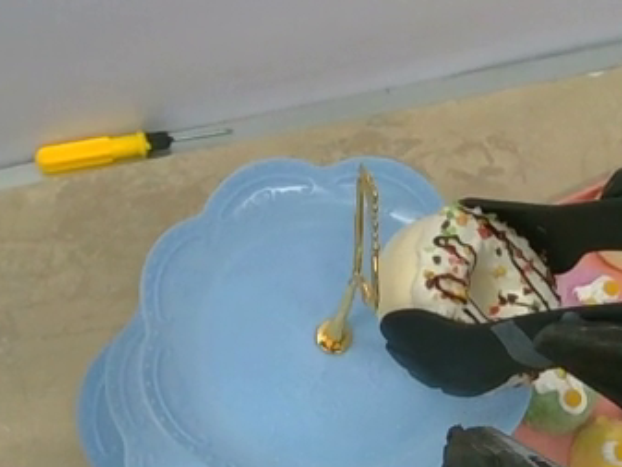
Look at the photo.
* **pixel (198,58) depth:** 560 millimeters.
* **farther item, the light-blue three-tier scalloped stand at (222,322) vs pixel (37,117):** Pixel (37,117).
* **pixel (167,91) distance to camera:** 580 millimeters.
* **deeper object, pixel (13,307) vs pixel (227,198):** Pixel (13,307).
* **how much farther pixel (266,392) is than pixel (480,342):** 72 millimeters.
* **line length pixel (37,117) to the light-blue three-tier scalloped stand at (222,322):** 315 millimeters.
